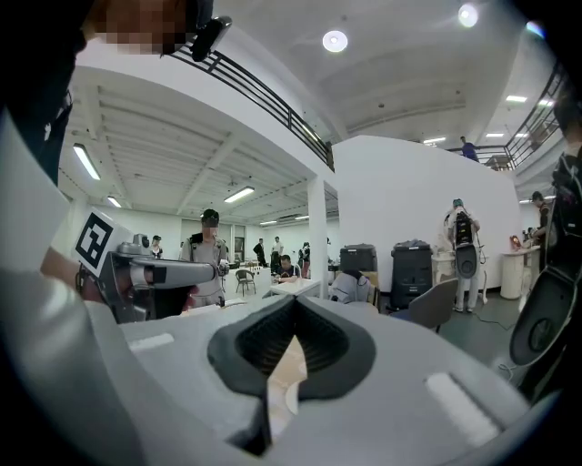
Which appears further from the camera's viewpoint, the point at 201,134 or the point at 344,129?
the point at 344,129

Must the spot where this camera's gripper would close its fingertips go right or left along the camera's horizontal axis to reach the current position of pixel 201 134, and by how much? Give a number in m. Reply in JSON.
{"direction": "left", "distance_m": 1.282}

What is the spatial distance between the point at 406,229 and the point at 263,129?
9.257 feet

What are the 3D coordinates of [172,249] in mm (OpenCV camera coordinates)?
(-4765, 797, 4251)

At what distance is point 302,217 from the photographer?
5.32 metres

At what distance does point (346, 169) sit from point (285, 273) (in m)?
2.65

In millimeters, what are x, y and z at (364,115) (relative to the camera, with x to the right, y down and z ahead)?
(2738, -4538, 4180)

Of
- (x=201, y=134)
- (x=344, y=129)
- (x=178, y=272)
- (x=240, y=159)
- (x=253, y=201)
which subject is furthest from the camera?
(x=344, y=129)

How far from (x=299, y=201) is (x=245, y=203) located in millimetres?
1805

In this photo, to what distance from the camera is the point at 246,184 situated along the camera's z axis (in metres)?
3.11

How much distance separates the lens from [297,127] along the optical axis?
2.34 metres

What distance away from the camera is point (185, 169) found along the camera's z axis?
7.091 feet

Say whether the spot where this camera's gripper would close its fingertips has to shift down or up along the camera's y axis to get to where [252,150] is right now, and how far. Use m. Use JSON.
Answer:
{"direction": "up", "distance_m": 1.292}

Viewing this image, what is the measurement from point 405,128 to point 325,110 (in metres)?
3.90

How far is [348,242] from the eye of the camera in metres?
2.80

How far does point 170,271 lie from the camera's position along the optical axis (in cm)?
10.9

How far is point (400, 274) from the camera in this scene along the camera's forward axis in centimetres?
161.5

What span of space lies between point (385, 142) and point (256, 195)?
3552 millimetres

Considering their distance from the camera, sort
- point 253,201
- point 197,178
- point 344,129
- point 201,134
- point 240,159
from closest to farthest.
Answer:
point 201,134
point 240,159
point 197,178
point 253,201
point 344,129

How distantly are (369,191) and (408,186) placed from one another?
793mm

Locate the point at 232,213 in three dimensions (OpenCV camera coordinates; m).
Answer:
(-2.365, -0.597, 4.876)

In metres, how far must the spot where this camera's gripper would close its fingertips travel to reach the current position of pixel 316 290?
2.19

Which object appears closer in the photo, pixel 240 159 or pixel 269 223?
pixel 240 159

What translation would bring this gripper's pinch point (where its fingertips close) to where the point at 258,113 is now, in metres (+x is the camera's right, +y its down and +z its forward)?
(-0.439, -1.469, 1.248)

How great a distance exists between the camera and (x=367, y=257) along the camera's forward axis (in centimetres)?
195.2

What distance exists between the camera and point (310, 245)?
2333 mm

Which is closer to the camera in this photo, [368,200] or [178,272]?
[178,272]
